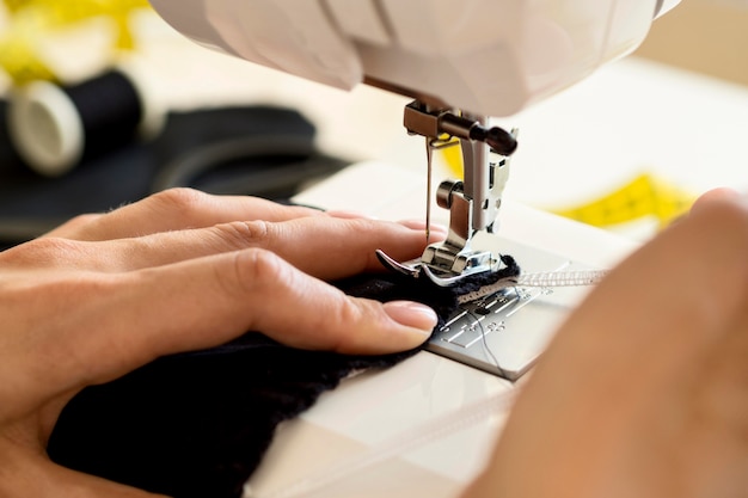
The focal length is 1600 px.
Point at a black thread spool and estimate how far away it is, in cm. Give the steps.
Location: (80, 120)
Endpoints: (11, 135), (155, 105)
Size in pixels = √((155 - 11)² + (135 - 105)²) = 147 px
Real size ≈ 6.3 cm
Distance from the camera = focal length · real size / size in pixels = 1600 · 6.3 / 147 = 68.6 cm
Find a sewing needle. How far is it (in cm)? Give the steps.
Location: (428, 190)
Endpoints: (427, 245), (428, 137)
Size in pixels = √((428 - 427)² + (245 - 137)²) = 108 px
Real size ≈ 2.7 cm
Distance from the camera = focal length · real size / size in pixels = 1600 · 2.7 / 108 = 40.0 cm
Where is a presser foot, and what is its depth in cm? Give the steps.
Location: (436, 270)
Endpoints: (379, 260), (496, 270)
Size in pixels = √((496 - 379)² + (270 - 260)²) = 117 px
Real size ≈ 2.9 cm
Distance from the camera = focal length · real size / size in pixels = 1600 · 2.9 / 117 = 39.7 cm
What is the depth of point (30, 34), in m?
0.70
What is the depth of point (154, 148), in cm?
69.7
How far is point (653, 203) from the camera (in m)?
0.52
